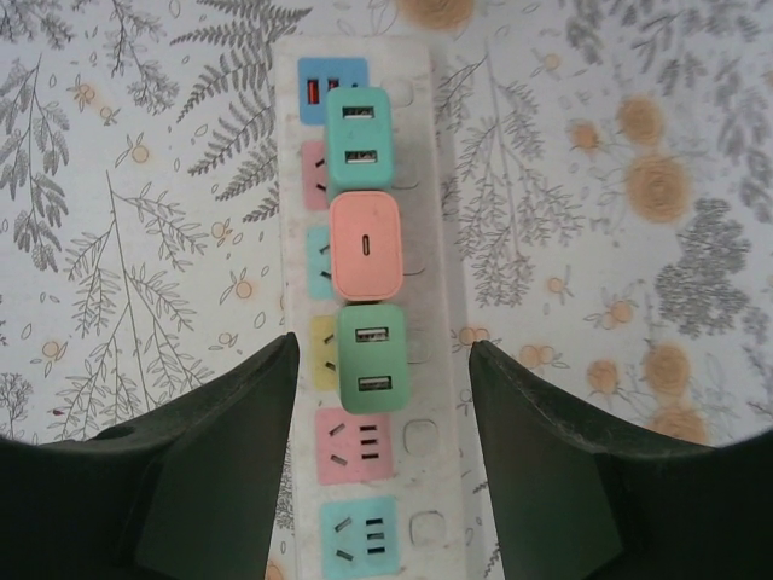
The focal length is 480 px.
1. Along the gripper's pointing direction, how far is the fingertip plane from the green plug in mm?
11
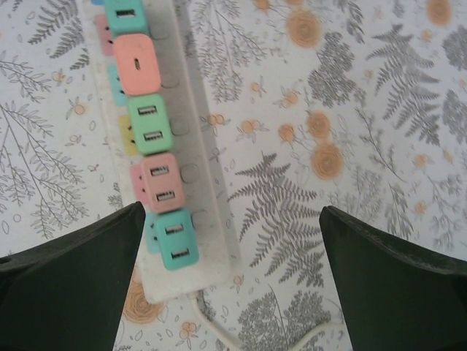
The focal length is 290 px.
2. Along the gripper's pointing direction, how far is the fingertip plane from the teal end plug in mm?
13
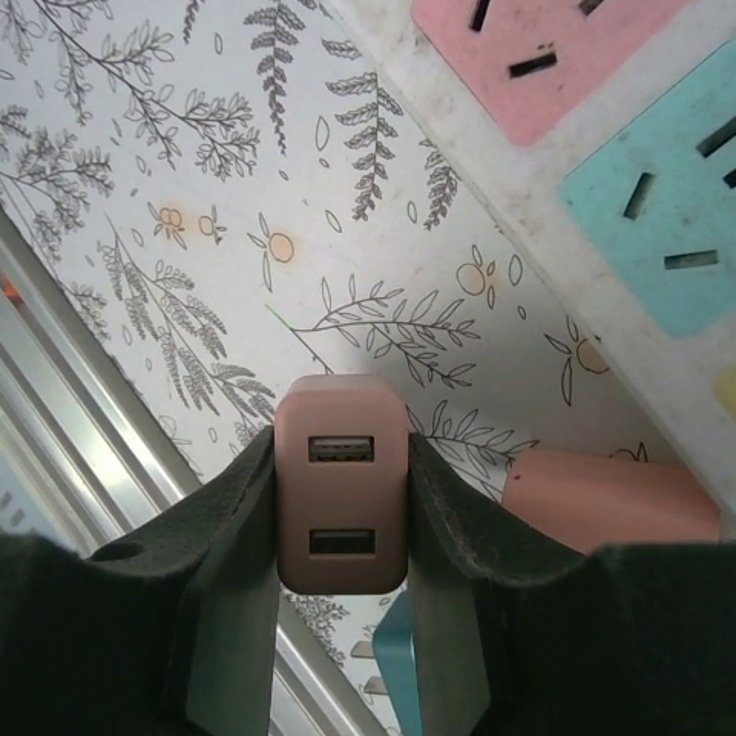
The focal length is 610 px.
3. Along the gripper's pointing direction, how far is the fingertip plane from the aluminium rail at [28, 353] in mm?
83
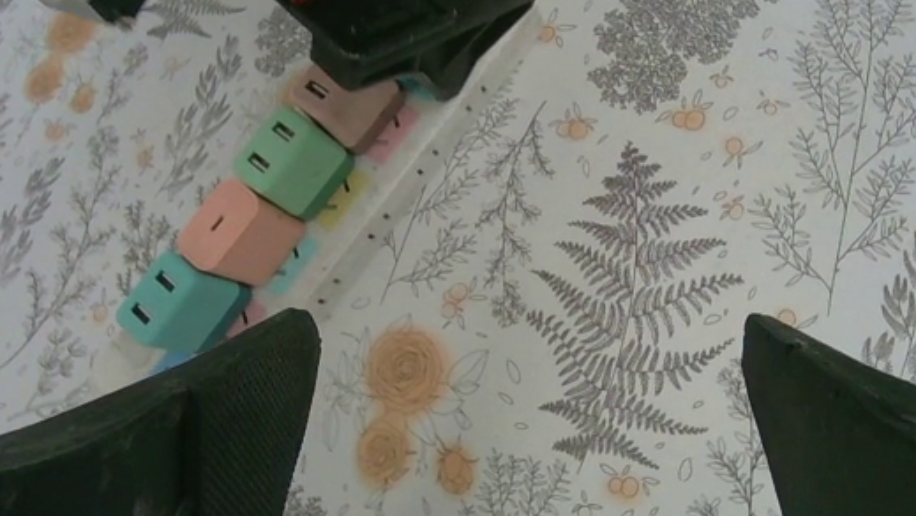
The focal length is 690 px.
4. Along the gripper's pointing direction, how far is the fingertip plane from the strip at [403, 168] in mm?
175
